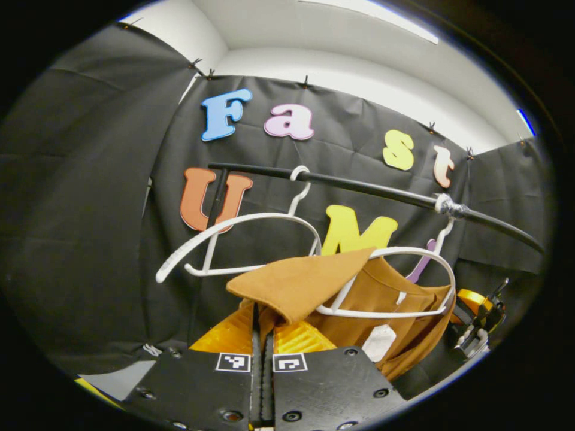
What depth would a depth sensor at the camera report for the spot at (189, 108)? [m] Leave out the unit.
0.742

Tell me how far into the scene the spot at (312, 150) sits, measured from the camera. [m] Leave out the unit.
0.776

Distance of the spot at (216, 318) relative to the spot at (112, 158)? [m] Leave out the unit.
0.963

Tell me if the spot at (216, 318) is nearer to the camera than 0.5 m.
no

depth from camera for the spot at (396, 138)
[m] Leave out the unit.
0.750

Camera-wise, the spot at (155, 235) or the spot at (112, 158), which is closer?
spot at (112, 158)

For this image, is the spot at (178, 336) less than 0.33 m away from the camera?
no

